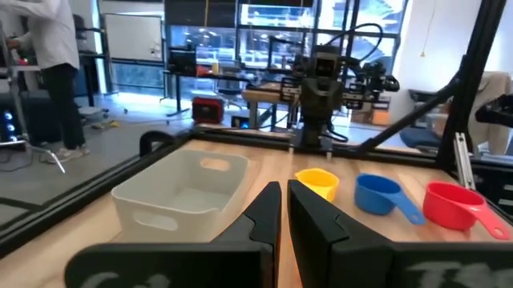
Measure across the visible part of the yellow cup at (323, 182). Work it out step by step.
True span ≈ 7.7 cm
Edge pixels: (304, 169), (336, 191)
Span in pixels = sqrt((336 - 304)^2 + (191 - 169)^2) = 39 px
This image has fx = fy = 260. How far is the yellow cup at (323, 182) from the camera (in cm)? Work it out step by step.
Distance = focal length * true span / span in pixels = 260 * 7.7 / 39 = 51.3 cm
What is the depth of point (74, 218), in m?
0.38
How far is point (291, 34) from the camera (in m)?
4.49
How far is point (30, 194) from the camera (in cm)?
207.7
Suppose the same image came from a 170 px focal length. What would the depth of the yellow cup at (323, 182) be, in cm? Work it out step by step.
Distance = focal length * true span / span in pixels = 170 * 7.7 / 39 = 33.6 cm
